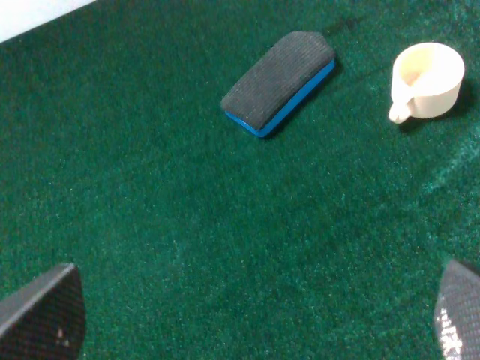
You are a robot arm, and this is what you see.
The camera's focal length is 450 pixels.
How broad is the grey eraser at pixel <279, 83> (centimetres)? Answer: 5.7
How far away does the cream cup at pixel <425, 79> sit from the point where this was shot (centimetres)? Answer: 39.1
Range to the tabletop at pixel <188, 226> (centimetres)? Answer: 38.1
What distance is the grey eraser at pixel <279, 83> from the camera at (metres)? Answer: 0.408
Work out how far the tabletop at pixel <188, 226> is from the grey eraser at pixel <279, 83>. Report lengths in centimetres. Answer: 15.0
